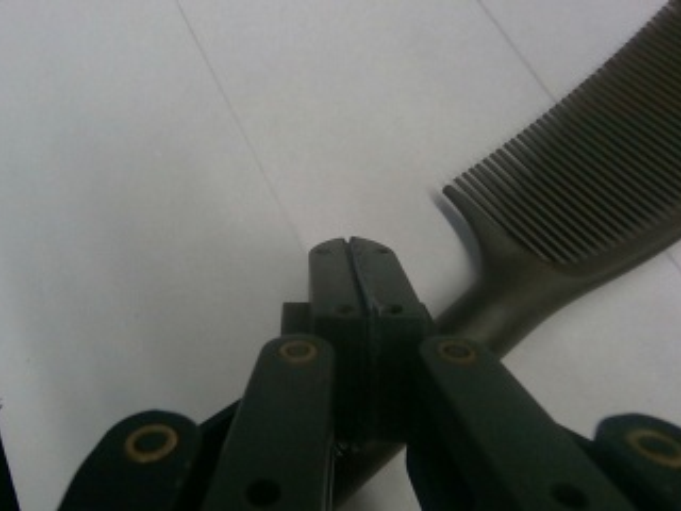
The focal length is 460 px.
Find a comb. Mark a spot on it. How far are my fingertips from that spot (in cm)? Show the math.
Where the fingertips would meet: at (342, 282), depth ~ 11.2 cm
Comb: at (601, 169), depth ~ 13.1 cm
Ahead = object depth - fingertip depth = 13.1 - 11.2 = 1.9 cm
Right of the fingertips ~ 7.6 cm
Down from the fingertips ~ -3.1 cm
Straight-line distance = sqrt(ahead**2 + right**2 + down**2) = sqrt(1.9**2 + 7.6**2 + (-3.1)**2) = 8.4 cm
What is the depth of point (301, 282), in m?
0.14
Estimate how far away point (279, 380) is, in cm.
6.4
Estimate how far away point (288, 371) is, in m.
0.07
